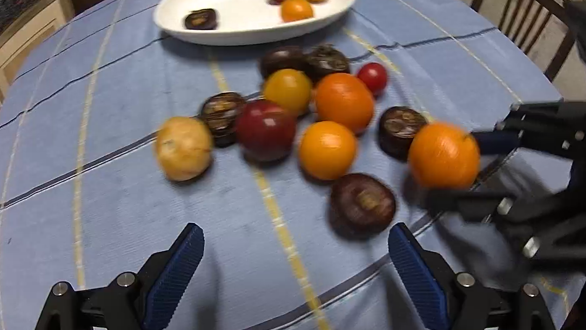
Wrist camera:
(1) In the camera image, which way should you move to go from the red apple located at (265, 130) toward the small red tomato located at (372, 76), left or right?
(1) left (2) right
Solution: (2) right
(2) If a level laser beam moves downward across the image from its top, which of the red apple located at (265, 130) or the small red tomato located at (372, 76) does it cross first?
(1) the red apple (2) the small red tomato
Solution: (2) the small red tomato
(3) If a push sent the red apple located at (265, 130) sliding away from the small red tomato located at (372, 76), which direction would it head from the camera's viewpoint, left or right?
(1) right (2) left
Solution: (2) left
